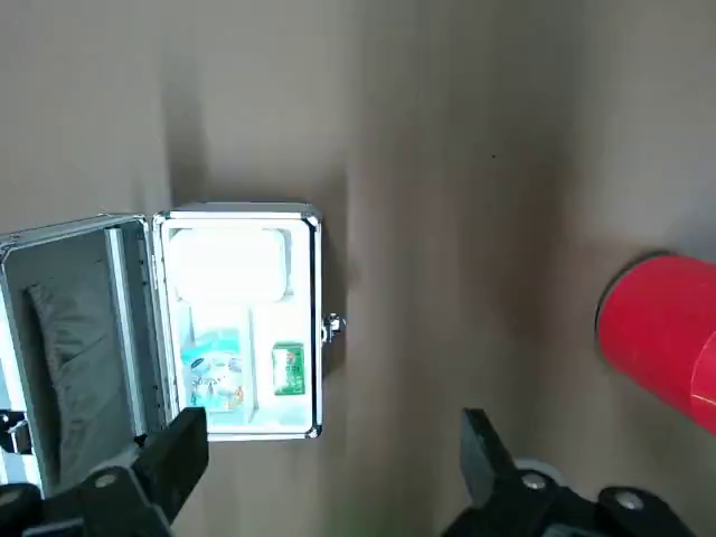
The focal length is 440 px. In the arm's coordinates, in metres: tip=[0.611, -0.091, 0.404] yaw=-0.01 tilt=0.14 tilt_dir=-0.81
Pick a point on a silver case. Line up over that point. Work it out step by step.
Silver case: at (235, 319)
Spot straight below the gripper: (326, 242)
Error right in the picture ≈ -0.102 m
Error up in the picture ≈ -0.069 m
Picture right, in the arm's axes = (cos(yaw), sin(yaw)) = (cos(-0.01), sin(-0.01)) = (1.000, -0.010)
Picture up, in the arm's axes = (-sin(yaw), cos(yaw)) = (0.010, 1.000)
Move = error right * picture right + error up * picture up = -0.102 * (1.000, -0.010) + (-0.069) * (0.010, 1.000) = (-0.103, -0.068) m
Goal = tip + move = (0.611, -0.091) + (-0.103, -0.068) = (0.508, -0.159) m
Distance to move = sqrt((-0.103)^2 + (-0.068)^2) = 0.123 m
Lined up before the move (within 0.02 m)? 0.123 >= 0.02, so no
